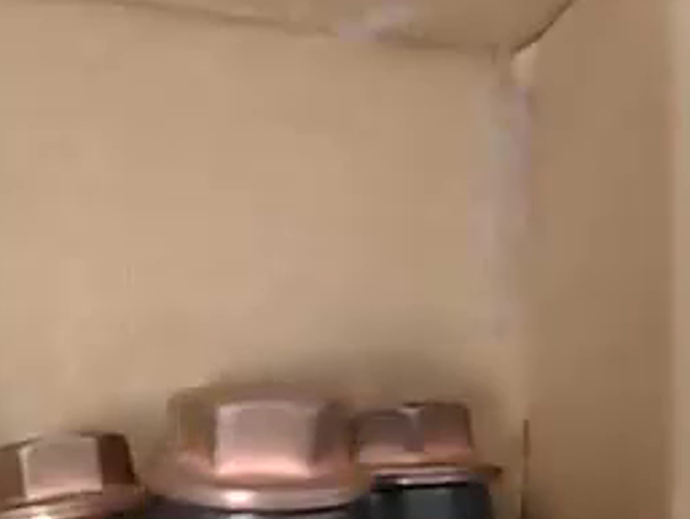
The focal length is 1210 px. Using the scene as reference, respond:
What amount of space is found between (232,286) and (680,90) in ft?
0.20

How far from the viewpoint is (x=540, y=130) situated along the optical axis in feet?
0.54

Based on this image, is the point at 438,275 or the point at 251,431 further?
the point at 438,275

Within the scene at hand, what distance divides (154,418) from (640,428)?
0.06 m

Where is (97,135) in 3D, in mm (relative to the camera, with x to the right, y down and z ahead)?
(-32, -16, 160)

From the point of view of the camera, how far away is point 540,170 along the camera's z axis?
0.16 m

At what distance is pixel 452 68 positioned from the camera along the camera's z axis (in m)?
0.17

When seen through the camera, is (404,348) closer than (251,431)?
No

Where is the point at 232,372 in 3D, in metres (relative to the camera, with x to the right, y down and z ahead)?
(-0.014, 0.014, 0.153)

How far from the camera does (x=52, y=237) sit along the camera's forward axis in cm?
15.5

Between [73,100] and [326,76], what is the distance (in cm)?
3.4

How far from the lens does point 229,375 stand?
0.502ft

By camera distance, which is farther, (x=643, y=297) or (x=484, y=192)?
(x=484, y=192)

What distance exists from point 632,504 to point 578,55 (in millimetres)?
59

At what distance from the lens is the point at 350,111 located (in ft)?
0.55

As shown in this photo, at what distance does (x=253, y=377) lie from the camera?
0.15 m

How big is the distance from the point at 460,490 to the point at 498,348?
3.0 cm

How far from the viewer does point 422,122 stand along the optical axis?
16.7cm

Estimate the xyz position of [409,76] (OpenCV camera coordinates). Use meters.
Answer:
(0.009, -0.025, 0.169)

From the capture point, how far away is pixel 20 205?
0.16m

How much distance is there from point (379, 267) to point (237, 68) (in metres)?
0.03
